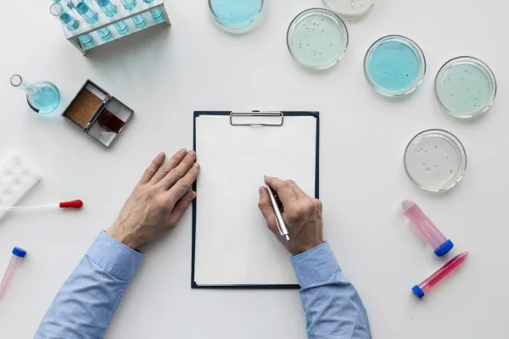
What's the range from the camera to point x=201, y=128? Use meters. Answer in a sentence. From the viewpoint of this photo, point x=201, y=128 is 1.25 meters away.
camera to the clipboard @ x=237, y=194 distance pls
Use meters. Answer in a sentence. The clipboard @ x=237, y=194 is at a depth of 1.25 meters.
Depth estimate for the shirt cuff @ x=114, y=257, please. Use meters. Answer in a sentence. The range from the camera to the shirt cuff @ x=114, y=257 is 1.21 meters.
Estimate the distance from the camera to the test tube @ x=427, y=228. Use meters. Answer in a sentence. The z-distance from the camera to the test tube @ x=427, y=228 is 1.25 meters.
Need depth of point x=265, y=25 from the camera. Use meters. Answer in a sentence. The distance between the camera and point x=265, y=25 comes out to 1.27 meters.
